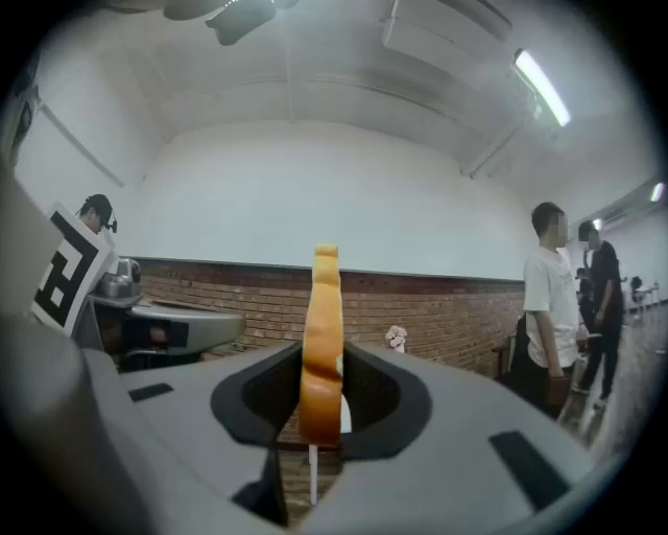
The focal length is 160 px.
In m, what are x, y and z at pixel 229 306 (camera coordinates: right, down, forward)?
(-0.709, 0.279, 0.975)

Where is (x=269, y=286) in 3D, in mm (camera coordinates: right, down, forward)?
(-421, 139, 1045)

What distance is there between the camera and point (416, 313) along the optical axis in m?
1.12

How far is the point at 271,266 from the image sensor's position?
1.08 metres

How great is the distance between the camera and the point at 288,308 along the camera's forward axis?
1.03 meters

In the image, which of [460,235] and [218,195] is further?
[460,235]

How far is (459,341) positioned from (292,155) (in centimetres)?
221.4

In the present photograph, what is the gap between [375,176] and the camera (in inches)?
48.37

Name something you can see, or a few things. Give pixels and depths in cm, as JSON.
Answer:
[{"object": "bread", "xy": [319, 344], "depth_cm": 8.9}]

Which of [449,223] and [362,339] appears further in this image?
[449,223]

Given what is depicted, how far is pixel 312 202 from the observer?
3.550ft

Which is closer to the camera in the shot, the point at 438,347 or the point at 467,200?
the point at 438,347

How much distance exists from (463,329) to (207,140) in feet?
10.41

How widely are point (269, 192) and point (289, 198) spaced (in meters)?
0.16

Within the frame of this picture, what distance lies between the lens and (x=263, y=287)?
1.04 meters

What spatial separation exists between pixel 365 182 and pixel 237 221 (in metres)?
1.03

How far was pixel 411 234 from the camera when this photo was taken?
1126 mm

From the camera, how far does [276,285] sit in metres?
1.05
